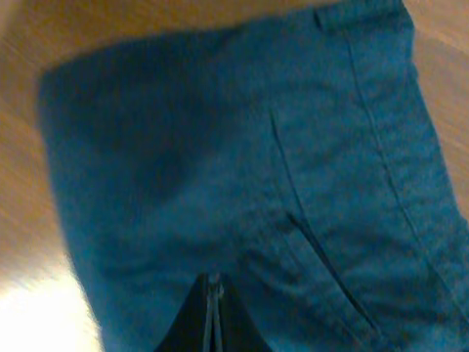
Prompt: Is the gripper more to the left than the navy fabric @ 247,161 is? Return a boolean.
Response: True

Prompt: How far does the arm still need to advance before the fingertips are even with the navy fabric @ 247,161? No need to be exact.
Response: Around 21 centimetres forward.

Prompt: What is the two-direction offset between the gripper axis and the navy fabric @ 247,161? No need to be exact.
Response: Shift 3 centimetres right and 5 centimetres down.

